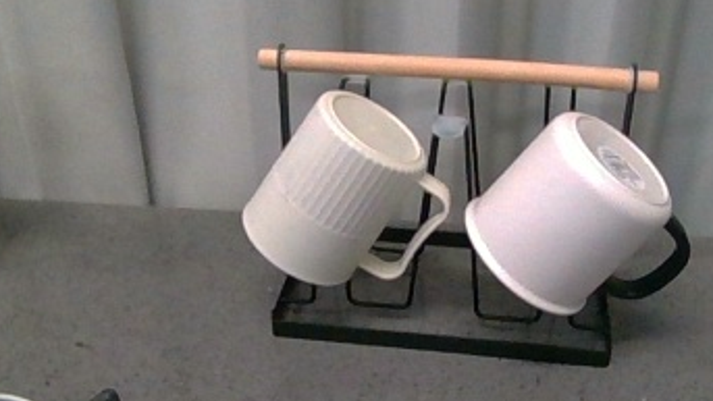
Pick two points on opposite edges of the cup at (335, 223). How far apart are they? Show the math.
True span ≈ 11.4 cm
Edge pixels: (299, 277), (404, 125)
Span in pixels = √((404 - 299)² + (277 - 125)²) = 185 px
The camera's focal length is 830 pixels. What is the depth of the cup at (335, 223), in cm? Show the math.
Distance from the camera = focal length × true span / span in pixels = 830 × 11.4 / 185 = 51.1 cm
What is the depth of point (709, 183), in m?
0.679
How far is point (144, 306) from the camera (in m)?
0.591
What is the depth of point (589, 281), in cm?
48.2
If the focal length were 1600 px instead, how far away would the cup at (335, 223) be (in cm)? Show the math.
Distance from the camera = focal length × true span / span in pixels = 1600 × 11.4 / 185 = 98.6 cm
